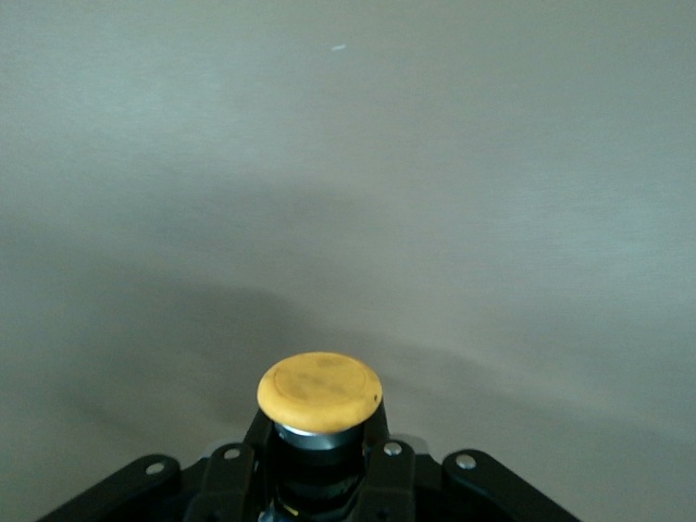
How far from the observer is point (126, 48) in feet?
0.782

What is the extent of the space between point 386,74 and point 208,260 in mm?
143

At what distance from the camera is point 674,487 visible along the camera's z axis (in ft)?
0.722

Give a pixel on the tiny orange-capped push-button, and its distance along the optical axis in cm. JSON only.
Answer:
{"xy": [321, 395], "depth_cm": 12.4}

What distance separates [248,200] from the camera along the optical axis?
23.7 centimetres

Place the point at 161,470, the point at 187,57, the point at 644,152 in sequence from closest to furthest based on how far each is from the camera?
the point at 161,470, the point at 644,152, the point at 187,57

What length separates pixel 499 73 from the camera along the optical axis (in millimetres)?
213

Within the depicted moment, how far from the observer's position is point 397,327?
23.3cm

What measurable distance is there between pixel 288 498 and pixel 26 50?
289 mm

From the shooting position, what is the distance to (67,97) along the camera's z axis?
0.247 m

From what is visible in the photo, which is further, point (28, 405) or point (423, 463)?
point (28, 405)

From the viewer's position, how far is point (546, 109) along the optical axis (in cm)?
21.1

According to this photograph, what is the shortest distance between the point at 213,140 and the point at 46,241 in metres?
0.126

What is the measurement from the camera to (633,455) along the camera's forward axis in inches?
8.72

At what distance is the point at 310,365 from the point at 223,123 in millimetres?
159

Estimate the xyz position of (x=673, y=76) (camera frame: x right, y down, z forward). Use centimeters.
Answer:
(15.6, -9.0, 20.2)

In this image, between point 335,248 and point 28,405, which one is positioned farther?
point 28,405

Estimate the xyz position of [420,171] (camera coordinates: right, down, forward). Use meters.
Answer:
(0.037, -0.049, 0.223)
